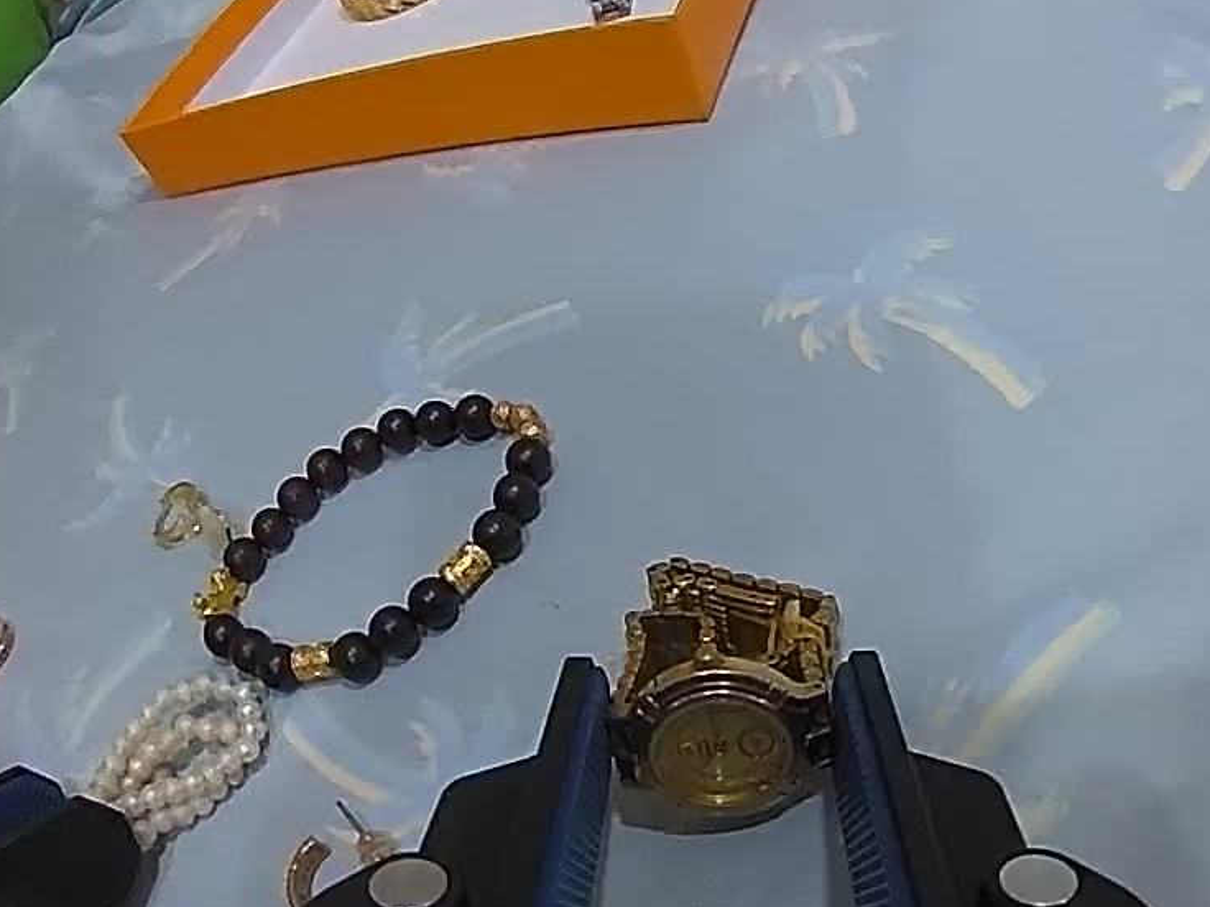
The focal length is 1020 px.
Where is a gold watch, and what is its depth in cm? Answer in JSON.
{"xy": [730, 659], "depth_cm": 11.9}
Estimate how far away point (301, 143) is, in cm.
27.4
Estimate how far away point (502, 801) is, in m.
0.09
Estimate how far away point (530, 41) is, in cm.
23.3
